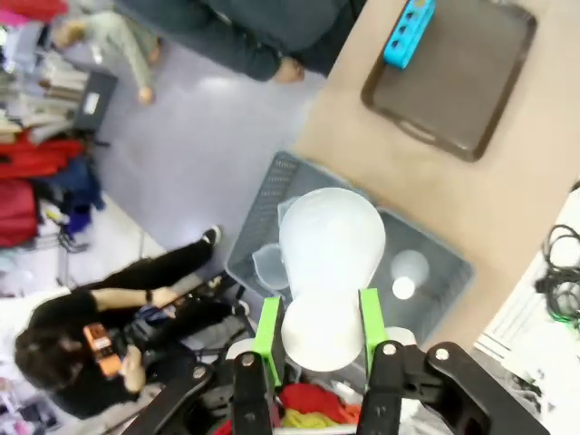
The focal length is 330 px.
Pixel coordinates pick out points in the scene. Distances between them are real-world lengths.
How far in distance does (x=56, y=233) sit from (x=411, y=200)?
11.239 feet

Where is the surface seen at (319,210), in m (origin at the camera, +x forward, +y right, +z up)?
(0.215, 0.018, 0.008)

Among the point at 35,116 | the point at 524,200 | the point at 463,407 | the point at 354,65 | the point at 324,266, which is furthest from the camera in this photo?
the point at 35,116

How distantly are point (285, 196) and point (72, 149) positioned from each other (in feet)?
7.618

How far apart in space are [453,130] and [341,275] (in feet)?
1.927

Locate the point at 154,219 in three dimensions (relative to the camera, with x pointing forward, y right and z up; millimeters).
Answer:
(2296, -1023, 22)

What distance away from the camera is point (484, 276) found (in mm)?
619

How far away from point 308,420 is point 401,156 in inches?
60.42

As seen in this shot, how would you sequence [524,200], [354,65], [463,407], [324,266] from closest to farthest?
[463,407], [324,266], [524,200], [354,65]

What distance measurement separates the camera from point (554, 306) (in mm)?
626

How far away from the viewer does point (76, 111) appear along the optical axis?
2.154 metres

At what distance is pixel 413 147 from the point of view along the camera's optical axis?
2.141 ft

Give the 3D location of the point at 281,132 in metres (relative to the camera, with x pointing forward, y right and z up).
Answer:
(1.776, -0.062, 0.497)

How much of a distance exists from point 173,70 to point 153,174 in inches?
30.39

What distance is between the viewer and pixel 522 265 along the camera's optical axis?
58.0 cm

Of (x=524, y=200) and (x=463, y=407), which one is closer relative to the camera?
(x=463, y=407)

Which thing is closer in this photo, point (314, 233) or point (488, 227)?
point (314, 233)

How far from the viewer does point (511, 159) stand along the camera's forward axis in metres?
0.567

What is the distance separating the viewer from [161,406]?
84 millimetres

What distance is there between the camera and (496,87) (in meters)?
0.552

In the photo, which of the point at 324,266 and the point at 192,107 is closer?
the point at 324,266

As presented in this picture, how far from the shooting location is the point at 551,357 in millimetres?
550

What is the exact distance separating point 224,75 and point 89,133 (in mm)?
1498
